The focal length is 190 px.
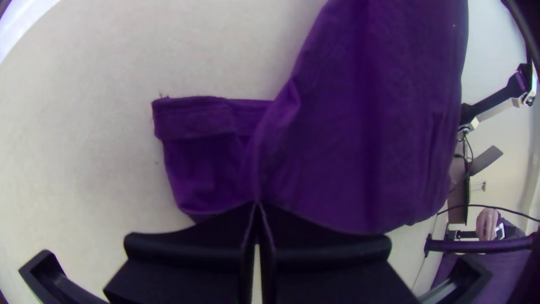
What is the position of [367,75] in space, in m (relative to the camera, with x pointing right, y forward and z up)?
(0.112, 0.161, 0.081)

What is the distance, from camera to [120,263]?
91 millimetres

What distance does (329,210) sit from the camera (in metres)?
0.156

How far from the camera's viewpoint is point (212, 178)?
11.3 cm

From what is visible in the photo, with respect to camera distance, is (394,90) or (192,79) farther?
(394,90)

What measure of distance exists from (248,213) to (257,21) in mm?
180

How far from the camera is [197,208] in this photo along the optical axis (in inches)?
4.27

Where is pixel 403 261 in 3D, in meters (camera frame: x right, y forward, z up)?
(0.251, 0.223, -0.181)

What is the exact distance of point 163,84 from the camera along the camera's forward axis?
0.120m

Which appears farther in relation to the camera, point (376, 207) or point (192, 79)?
point (376, 207)

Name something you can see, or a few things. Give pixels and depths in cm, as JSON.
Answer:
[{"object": "sleeve", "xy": [196, 152], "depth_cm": 11.0}]

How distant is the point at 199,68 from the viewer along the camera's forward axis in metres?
0.132

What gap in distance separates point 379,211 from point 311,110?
13.0cm

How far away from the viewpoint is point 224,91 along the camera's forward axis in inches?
5.43

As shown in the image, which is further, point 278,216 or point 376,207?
point 376,207

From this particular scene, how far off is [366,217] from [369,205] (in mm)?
13

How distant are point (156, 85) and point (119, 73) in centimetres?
3.4

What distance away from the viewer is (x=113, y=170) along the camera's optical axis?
100 millimetres
